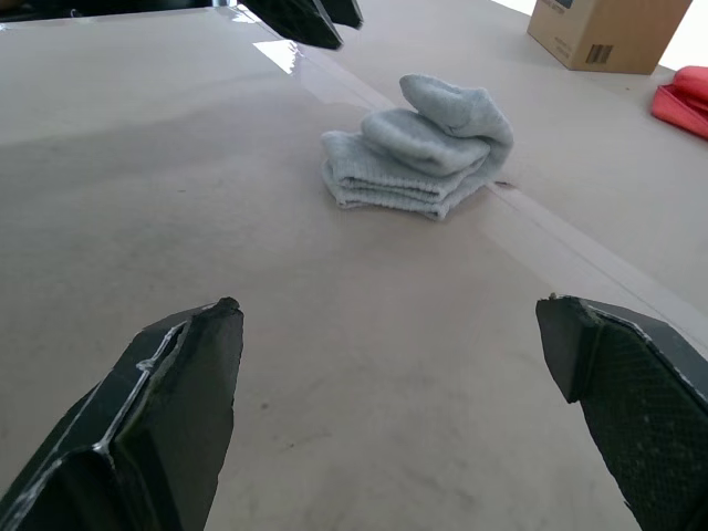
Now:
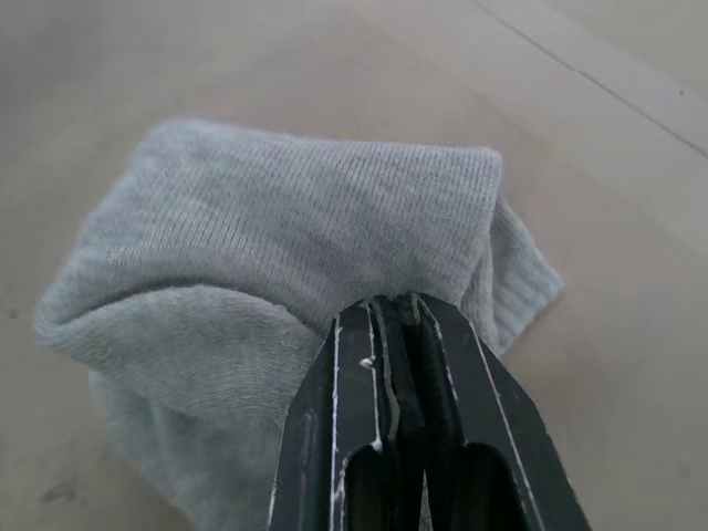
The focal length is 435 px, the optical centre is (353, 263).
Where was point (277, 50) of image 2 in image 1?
[429, 250]
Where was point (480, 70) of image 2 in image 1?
[575, 287]
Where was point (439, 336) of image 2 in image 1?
on the gripper
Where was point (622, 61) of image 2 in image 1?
[678, 297]
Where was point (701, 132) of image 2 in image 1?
out of view
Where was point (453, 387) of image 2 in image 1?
on the gripper
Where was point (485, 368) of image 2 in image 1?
on the gripper
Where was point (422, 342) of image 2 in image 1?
on the gripper
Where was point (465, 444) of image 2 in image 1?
on the gripper
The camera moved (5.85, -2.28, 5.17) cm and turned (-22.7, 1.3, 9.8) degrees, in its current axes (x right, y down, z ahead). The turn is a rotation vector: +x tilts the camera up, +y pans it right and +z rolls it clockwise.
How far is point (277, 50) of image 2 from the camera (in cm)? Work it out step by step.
Same point in image 1: (429, 250)
Lens distortion: small
Without the rotation = (429, 250) rotated by (22.7, -1.3, -9.8) degrees = (407, 53)
Parallax in x = 407 − 277 = 130 px
Pixels from centre = 407 − 353 = 54 px
Depth = (focal length × move right − pixels from centre × move ahead) / parallax = (435 × 5.85 − 54 × 5.17) / 130 = (2544.75 − 279.18) / 130 = 2265.57 / 130 = 17.4 cm
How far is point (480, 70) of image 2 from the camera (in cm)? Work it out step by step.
Same point in image 1: (575, 287)
Lens distortion: small
Without the rotation = (575, 287) rotated by (22.7, -1.3, -9.8) degrees = (565, 69)
Parallax in x = 565 − 480 = 85 px
Pixels from centre = 565 − 353 = 212 px
Depth = (focal length × move right − pixels from centre × move ahead) / parallax = (435 × 5.85 − 212 × 5.17) / 85 = (2544.75 − 1096.04) / 85 = 1448.71 / 85 = 17.0 cm
